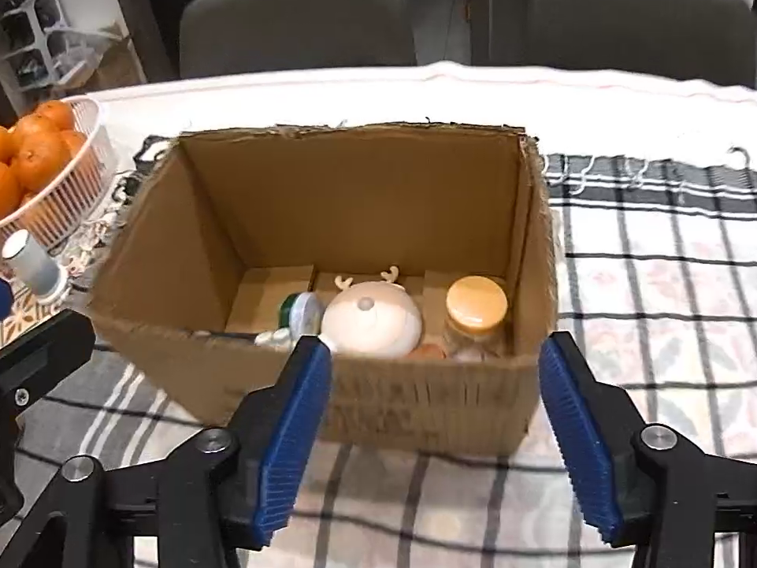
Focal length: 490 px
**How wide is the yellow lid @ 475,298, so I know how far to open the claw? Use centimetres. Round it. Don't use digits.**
four centimetres

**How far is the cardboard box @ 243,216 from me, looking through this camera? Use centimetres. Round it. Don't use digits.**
thirty-five centimetres

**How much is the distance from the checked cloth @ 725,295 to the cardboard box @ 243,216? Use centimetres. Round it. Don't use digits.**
forty centimetres

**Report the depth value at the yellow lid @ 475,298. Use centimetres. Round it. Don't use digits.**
thirty-two centimetres

